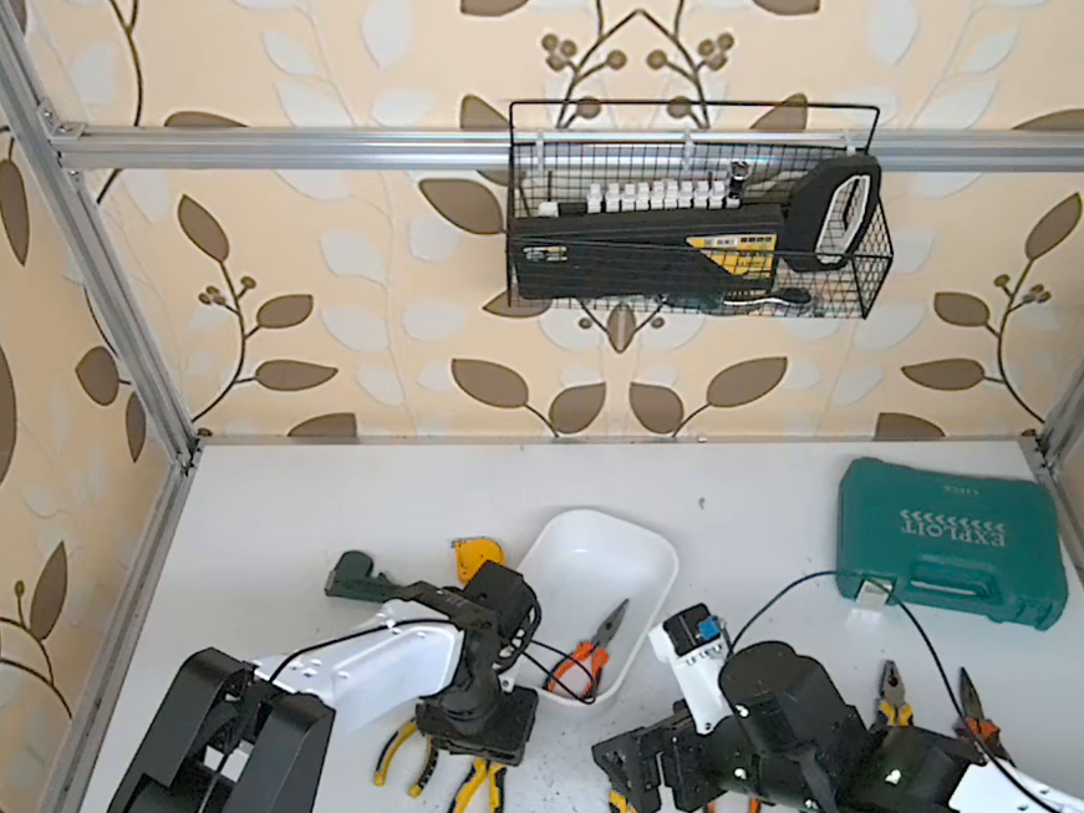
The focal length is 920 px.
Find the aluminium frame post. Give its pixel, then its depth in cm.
(188, 432), 125.1 cm
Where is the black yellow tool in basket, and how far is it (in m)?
(757, 232), 0.822 m
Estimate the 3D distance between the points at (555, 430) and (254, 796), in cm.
83.7
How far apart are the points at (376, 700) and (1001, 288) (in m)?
0.90
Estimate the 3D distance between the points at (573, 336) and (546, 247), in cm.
29.4
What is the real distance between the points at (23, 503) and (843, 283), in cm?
87.1
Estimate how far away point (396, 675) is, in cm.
60.3
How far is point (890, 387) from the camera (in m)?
1.20
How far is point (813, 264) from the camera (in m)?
0.94
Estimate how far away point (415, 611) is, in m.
0.69
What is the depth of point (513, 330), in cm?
112.1
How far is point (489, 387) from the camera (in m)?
1.20
